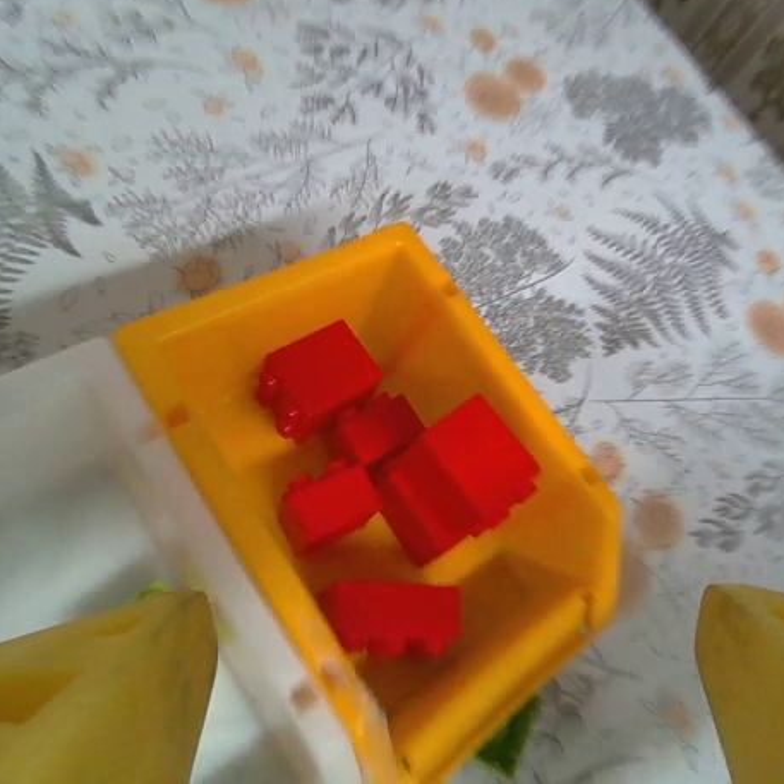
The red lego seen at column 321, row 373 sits 274 mm from the camera.
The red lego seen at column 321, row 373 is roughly 46 mm across.
